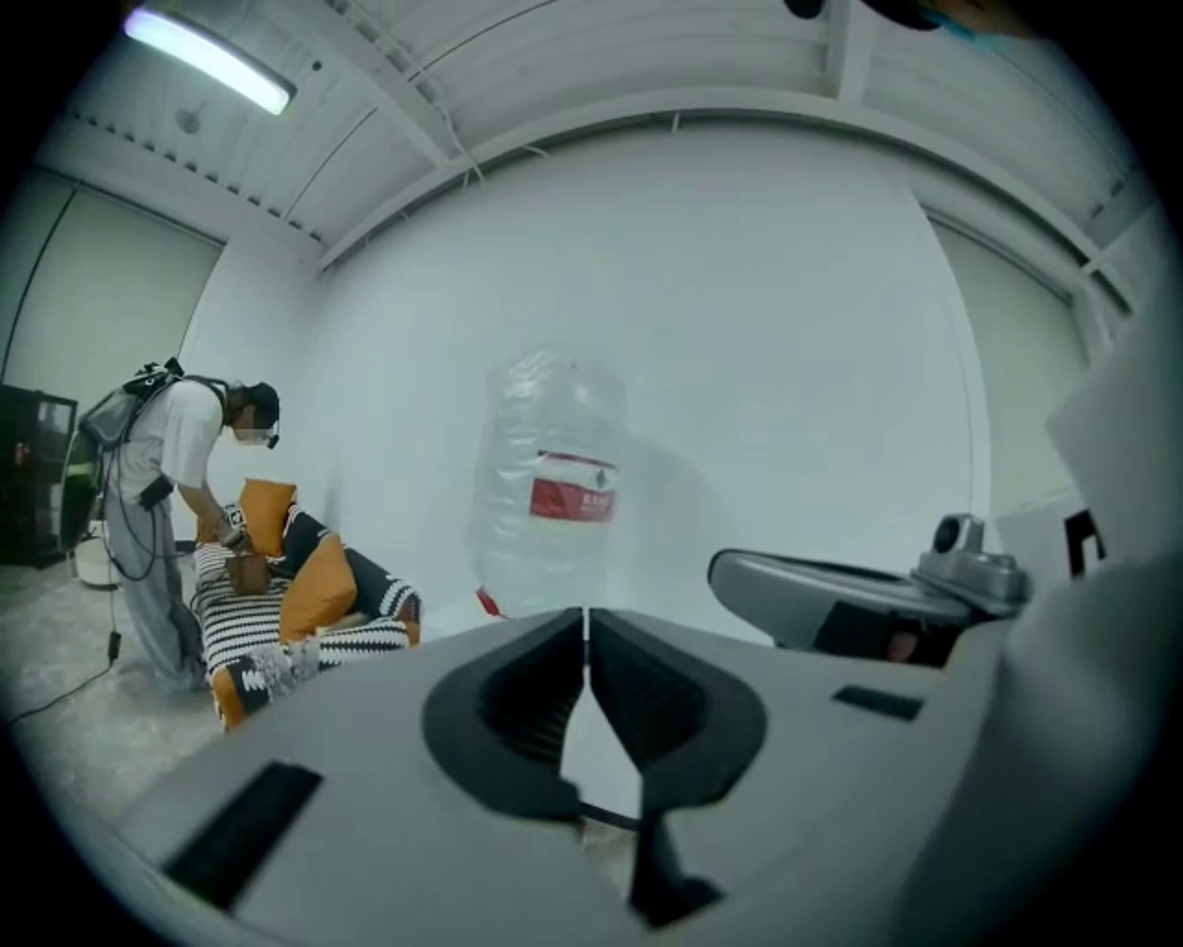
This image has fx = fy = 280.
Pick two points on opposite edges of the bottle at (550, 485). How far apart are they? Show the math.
Real size ≈ 22.9 cm
Opposite edges: (477, 477), (613, 492)
Apparent size = √((613 - 477)² + (492 - 477)²) = 137 px
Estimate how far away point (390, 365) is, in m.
1.063
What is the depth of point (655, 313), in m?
0.678
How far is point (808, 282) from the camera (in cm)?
54.7
